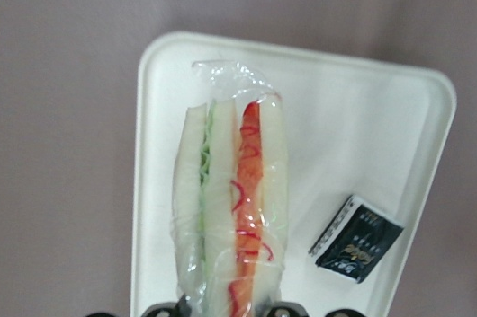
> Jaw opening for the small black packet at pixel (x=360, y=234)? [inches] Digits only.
2.1
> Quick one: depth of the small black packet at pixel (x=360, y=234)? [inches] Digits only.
12.1
